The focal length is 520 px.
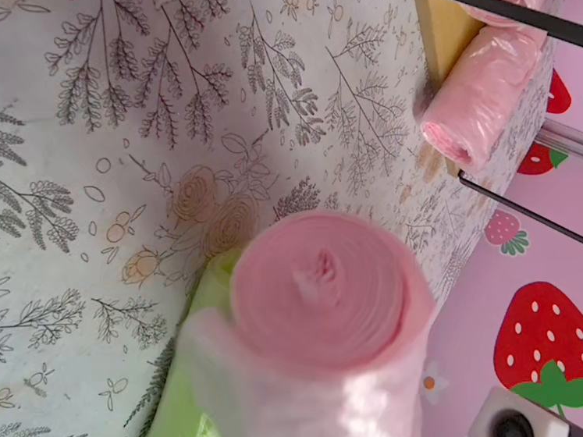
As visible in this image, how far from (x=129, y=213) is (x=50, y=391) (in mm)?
78

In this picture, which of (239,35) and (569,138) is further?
(569,138)

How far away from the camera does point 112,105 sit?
197mm

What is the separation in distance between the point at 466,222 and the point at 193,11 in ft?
1.861

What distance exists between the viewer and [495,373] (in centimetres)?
77.8

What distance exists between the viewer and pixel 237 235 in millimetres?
294

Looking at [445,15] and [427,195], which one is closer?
[445,15]

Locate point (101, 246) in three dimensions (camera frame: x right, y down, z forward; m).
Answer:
(-0.075, 0.010, 0.224)

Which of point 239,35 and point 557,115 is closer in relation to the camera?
point 239,35

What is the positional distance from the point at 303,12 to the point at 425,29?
0.452ft

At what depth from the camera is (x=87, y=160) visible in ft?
0.658

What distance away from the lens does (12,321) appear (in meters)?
0.210

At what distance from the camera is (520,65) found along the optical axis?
1.286 feet

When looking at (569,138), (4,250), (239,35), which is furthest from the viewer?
(569,138)

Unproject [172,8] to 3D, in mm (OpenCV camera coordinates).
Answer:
(-44, -74, 197)

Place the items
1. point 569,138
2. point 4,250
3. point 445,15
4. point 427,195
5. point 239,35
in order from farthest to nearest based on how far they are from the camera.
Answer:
point 569,138 → point 427,195 → point 445,15 → point 239,35 → point 4,250

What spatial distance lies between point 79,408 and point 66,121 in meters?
0.134

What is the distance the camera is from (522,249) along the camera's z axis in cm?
82.7

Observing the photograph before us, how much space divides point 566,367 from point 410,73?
57.9cm

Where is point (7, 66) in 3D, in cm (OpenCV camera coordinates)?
(-8.4, -4.4, 16.4)

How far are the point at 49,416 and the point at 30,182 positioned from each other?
0.356 ft

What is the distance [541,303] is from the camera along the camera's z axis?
2.597ft

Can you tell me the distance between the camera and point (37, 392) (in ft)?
0.771
